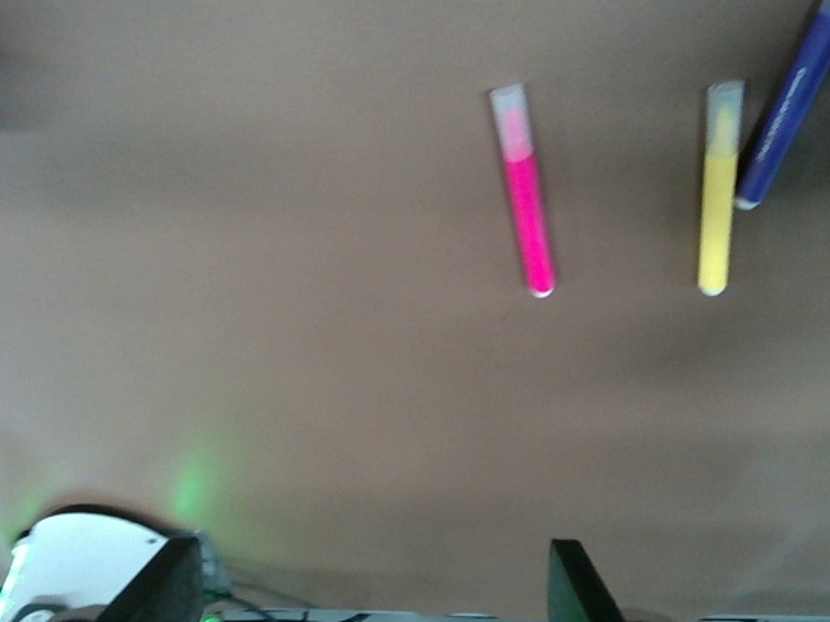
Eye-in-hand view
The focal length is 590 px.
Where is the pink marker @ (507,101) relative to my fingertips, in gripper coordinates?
Right: 5.7 centimeters; up: 17.4 centimeters; forward: 14.1 centimeters.
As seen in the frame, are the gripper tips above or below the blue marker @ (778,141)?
Below.
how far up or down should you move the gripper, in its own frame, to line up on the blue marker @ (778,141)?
Up: 15.7 centimeters.
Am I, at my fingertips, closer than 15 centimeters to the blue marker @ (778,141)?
No.
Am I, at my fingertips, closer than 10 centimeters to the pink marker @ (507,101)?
No.
